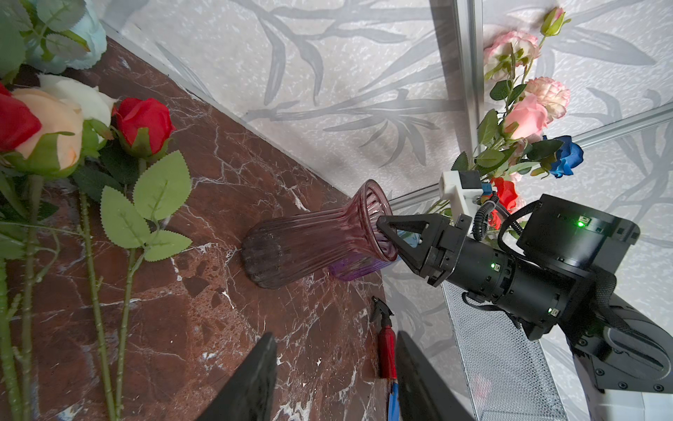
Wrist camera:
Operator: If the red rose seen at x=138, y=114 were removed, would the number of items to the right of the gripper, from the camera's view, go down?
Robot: no
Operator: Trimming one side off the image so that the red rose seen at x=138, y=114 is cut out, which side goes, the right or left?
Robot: left
